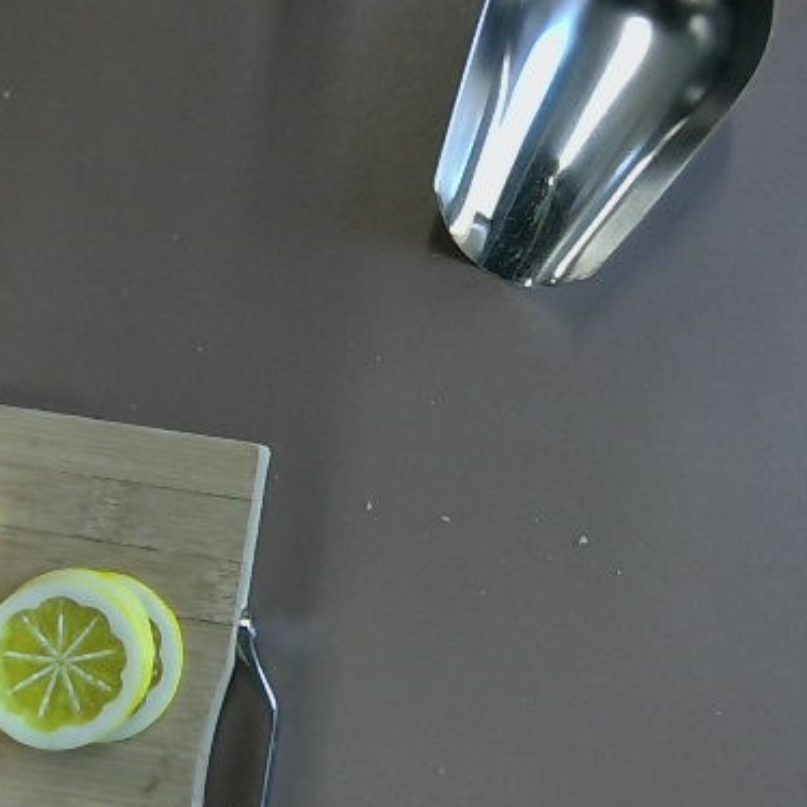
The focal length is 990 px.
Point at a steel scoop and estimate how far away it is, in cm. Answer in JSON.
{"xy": [627, 18], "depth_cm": 35.6}
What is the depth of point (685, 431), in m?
0.37
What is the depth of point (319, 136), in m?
0.38
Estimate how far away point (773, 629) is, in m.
0.37
